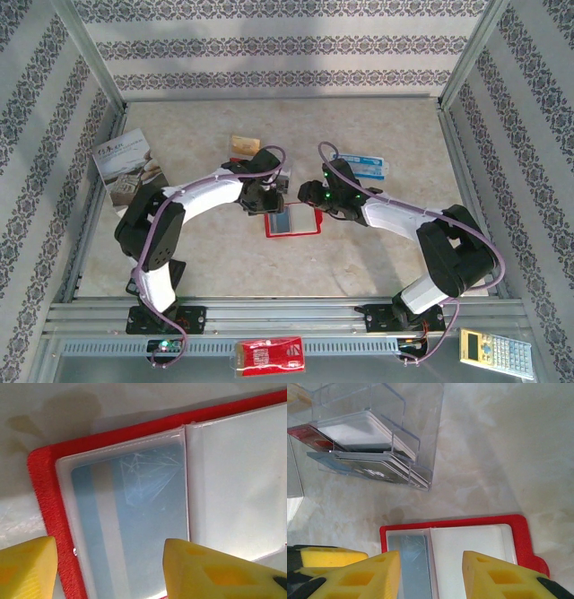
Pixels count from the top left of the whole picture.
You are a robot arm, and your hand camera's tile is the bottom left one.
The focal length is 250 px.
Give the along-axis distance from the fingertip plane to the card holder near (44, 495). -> About 2.5 cm.
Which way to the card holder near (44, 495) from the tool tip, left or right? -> Left.
